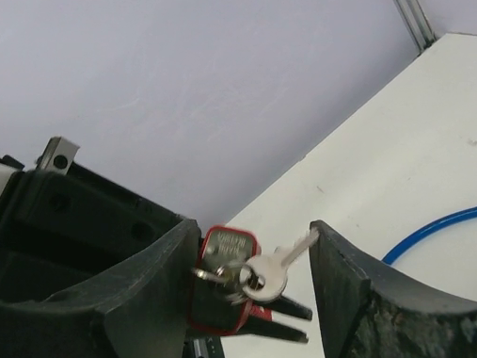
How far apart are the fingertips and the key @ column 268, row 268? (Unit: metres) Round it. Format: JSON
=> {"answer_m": 0.03}
